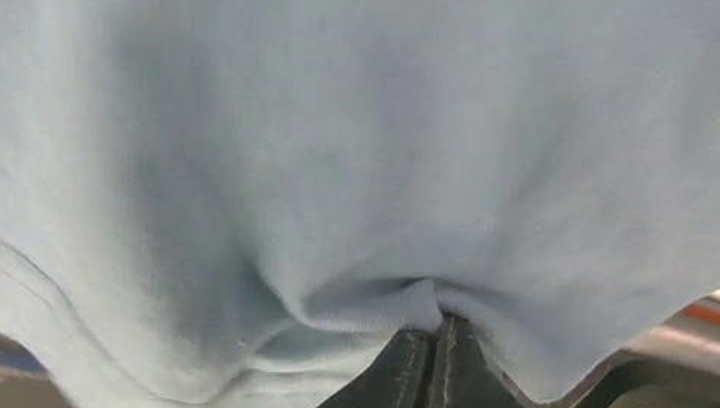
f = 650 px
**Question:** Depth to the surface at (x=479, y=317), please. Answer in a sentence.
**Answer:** The surface at (x=479, y=317) appears at a camera distance of 14 cm.

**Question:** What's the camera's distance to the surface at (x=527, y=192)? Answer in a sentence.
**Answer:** The distance between the lens and the surface at (x=527, y=192) is 13 cm.

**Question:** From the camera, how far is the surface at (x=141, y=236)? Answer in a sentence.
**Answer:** The scene depth at the surface at (x=141, y=236) is 13 cm.

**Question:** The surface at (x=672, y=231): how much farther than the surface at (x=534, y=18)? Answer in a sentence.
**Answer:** Relative to the surface at (x=534, y=18), the surface at (x=672, y=231) is further back by 2 cm.

